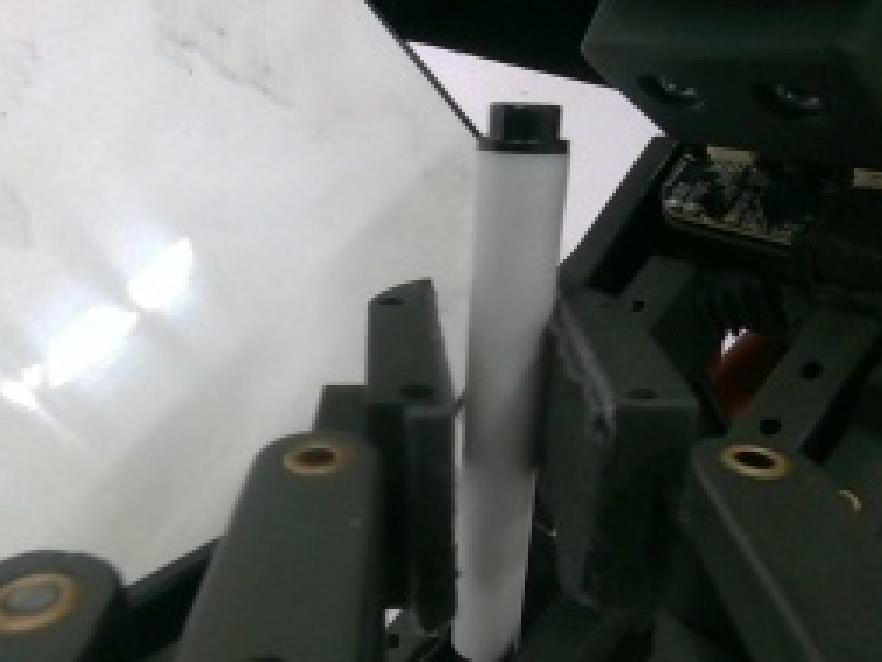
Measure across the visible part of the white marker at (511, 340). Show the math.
Physical size: about 7.7 cm
Opposite edges: (491, 661), (527, 101)
Size in pixels = sqrt((527 - 491)^2 + (661 - 101)^2) = 561 px
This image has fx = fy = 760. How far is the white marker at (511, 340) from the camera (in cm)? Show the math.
Depth = focal length * physical size / size in pixels = 760 * 7.7 / 561 = 10.4 cm
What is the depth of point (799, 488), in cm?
7.1
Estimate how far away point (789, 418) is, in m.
0.107
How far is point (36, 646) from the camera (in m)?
0.054
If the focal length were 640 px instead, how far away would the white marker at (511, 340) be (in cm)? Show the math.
Depth = focal length * physical size / size in pixels = 640 * 7.7 / 561 = 8.8 cm
